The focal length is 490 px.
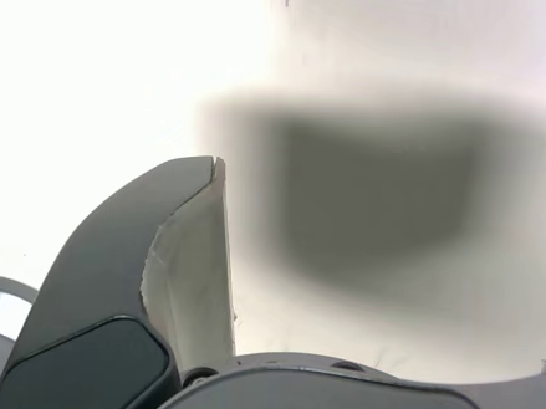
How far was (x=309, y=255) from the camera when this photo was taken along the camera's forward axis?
0.809 ft

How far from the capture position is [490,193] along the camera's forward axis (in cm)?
21.7

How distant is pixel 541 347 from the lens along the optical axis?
26.0 centimetres

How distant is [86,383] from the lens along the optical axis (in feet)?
0.206

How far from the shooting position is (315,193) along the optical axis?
227mm

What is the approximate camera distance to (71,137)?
0.226 m

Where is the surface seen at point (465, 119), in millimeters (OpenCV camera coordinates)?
(76, -33, 201)

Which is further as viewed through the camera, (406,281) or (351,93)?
(406,281)

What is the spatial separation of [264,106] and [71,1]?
9.1cm

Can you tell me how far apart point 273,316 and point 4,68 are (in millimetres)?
186

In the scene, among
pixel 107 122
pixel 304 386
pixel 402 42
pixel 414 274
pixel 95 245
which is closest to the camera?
pixel 304 386

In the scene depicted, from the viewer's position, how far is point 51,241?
26.3 centimetres

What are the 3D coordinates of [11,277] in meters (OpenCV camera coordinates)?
(-0.161, 0.045, 0.283)

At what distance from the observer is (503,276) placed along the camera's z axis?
0.785 feet

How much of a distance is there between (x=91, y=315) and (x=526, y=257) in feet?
0.703

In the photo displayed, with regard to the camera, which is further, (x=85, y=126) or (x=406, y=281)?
(x=406, y=281)

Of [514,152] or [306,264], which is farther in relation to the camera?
[306,264]

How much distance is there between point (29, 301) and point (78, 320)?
0.791ft

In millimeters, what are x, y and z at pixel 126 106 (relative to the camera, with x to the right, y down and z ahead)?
(-66, -44, 214)

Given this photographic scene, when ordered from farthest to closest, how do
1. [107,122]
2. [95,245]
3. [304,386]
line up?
1. [107,122]
2. [95,245]
3. [304,386]

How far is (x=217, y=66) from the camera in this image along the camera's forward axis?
0.200 metres

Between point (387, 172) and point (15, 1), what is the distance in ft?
0.574

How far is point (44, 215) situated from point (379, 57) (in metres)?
0.187
